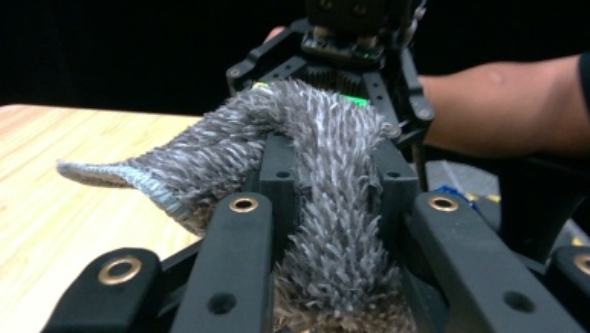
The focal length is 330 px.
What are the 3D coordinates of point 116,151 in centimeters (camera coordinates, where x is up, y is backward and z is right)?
(1.8, -42.0, -22.3)

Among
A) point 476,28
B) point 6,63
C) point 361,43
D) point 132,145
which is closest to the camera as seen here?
point 361,43

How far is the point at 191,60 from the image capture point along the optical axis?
0.880 metres

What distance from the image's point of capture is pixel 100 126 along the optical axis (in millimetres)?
478

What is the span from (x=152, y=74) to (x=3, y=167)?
595mm

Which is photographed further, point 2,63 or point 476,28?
point 2,63

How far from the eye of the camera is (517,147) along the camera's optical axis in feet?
1.172

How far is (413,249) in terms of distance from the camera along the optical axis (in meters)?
0.076

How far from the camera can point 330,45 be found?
0.195m

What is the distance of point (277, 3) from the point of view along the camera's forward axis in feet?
2.597

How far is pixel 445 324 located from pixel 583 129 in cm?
38.1

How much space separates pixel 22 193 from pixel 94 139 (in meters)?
0.119

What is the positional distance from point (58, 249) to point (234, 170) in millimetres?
265

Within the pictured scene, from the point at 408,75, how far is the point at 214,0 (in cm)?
75.9

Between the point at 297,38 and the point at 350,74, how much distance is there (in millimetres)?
44

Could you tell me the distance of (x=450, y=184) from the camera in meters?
1.574

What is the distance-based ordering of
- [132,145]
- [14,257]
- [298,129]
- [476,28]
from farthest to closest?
1. [476,28]
2. [132,145]
3. [14,257]
4. [298,129]

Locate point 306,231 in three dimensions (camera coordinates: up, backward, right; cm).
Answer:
(-1.6, -8.2, 0.3)

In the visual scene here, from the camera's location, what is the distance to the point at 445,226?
0.067 m

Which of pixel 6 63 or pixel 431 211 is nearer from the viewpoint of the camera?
pixel 431 211

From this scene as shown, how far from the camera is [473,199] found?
4.836 ft

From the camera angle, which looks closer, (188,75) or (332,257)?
(332,257)

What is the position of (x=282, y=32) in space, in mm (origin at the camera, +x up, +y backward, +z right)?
(84, -207, -8)
